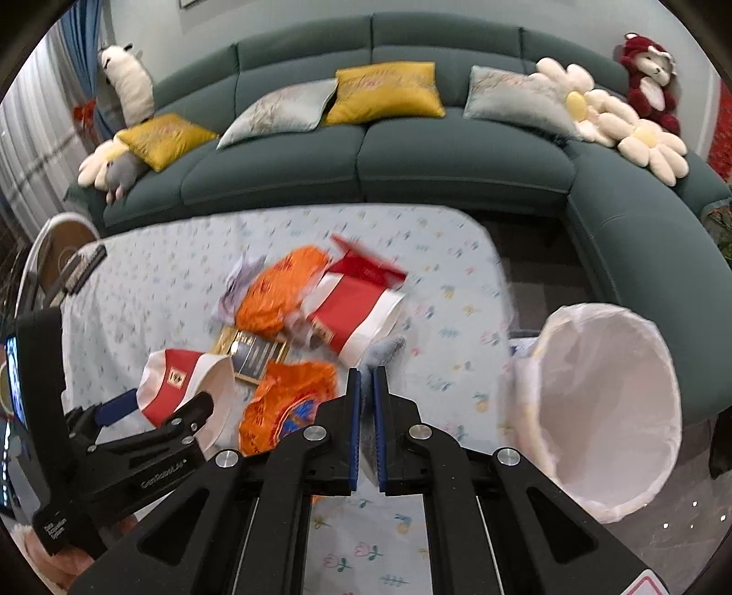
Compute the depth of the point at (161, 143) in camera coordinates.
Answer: 0.888m.
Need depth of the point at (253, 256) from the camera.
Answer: 0.408m.
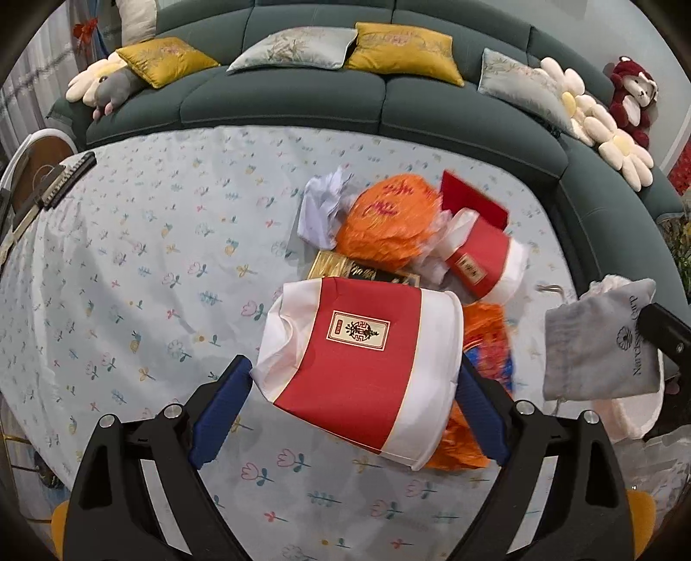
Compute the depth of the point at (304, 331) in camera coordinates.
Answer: 0.121m.
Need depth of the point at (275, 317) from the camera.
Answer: 0.116m.
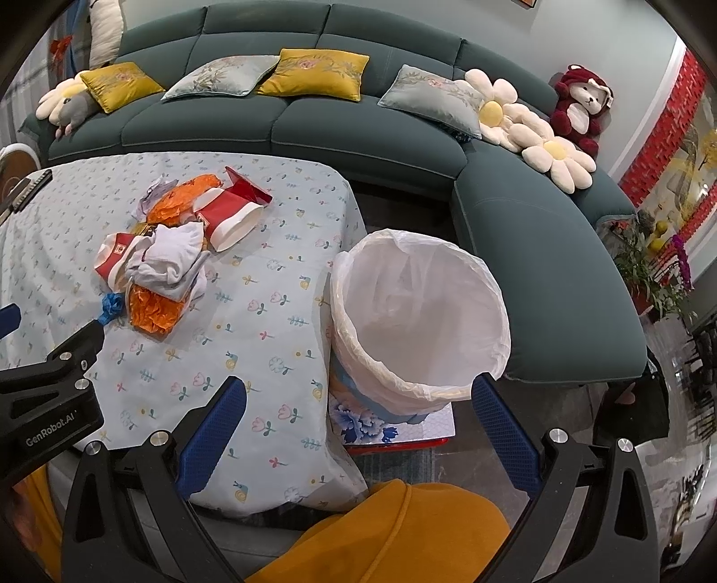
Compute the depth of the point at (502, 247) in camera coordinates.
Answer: 0.627m.
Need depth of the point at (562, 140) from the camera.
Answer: 1.055m.
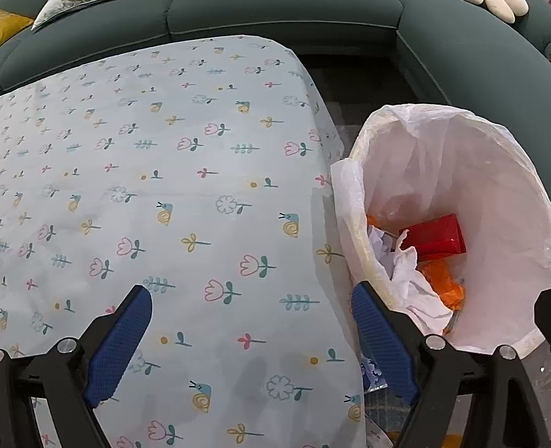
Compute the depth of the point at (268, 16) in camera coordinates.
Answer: 0.625m.
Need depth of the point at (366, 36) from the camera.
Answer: 0.694m.
